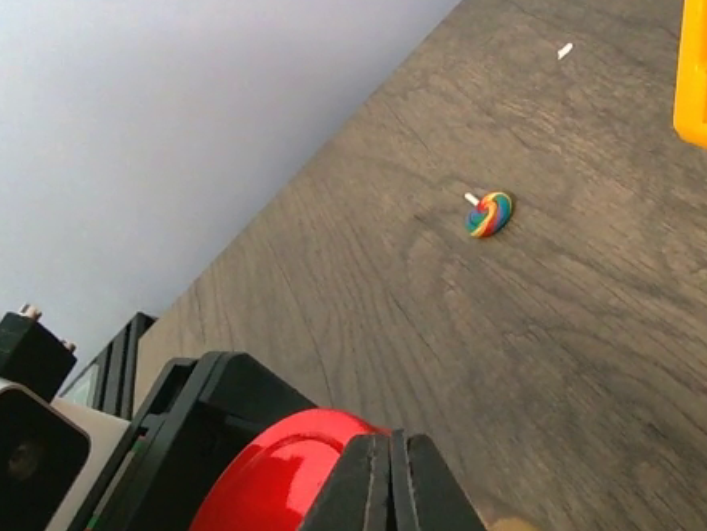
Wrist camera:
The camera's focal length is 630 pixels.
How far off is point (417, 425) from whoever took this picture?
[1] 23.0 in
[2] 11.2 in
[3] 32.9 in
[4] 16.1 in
2

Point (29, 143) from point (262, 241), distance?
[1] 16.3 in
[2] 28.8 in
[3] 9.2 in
3

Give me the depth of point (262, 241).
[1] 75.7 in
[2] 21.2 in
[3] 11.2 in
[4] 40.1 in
2

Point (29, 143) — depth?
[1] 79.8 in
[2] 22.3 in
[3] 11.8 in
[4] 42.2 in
2

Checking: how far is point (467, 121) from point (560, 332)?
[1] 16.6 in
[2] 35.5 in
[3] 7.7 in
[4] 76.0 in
3

